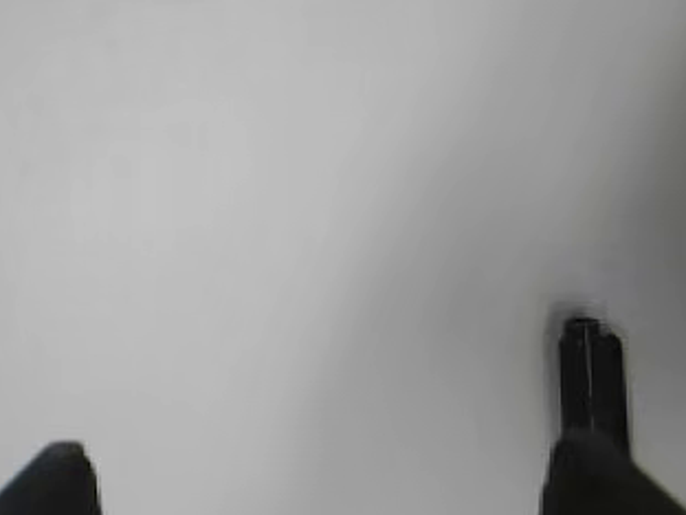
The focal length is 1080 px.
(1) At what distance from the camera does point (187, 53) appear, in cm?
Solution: 22.3 centimeters
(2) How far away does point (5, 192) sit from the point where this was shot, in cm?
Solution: 23.1 centimeters
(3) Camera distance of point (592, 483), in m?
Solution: 0.104 meters
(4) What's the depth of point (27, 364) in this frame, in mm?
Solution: 240 millimeters
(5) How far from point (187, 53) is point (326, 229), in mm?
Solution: 46 millimeters
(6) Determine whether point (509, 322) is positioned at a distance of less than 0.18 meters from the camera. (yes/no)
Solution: No
